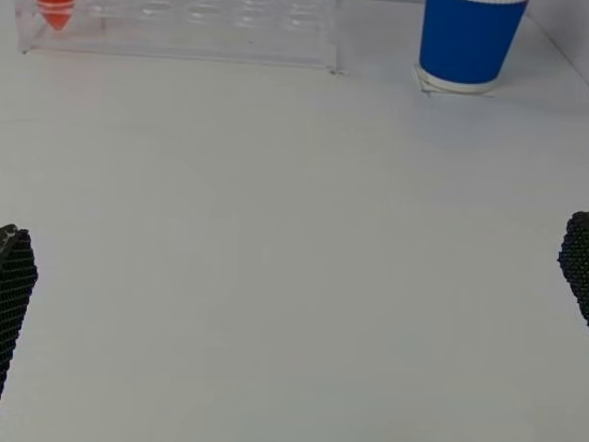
Prompt: From the camera's point of view, is the surface at (x=190, y=203) more than 48 cm away? Yes or no?
Response: No.

Prompt: How far away from the viewer does the surface at (x=449, y=241) sit?
Response: Its depth is about 37.3 cm.

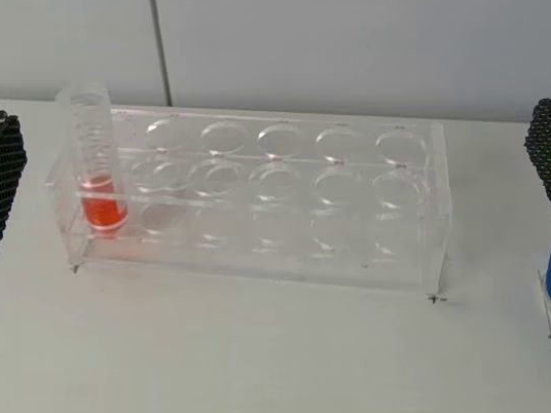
Prompt: From the camera's point of view, is the surface at (x=81, y=355) more than 50 cm away? Yes or no?
Response: No.

Prompt: How far away from the viewer does the surface at (x=404, y=366) sit?
Response: Its depth is about 38.9 cm.

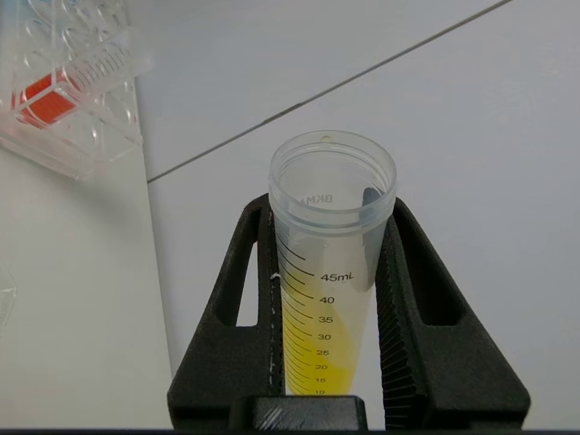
Prompt: From the camera's point of view, is the surface at (x=542, y=357) more than 40 cm away? Yes or no?
Response: No.

Prompt: How far away from the viewer does the surface at (x=55, y=285) sit?
Response: Its depth is about 28.7 cm.

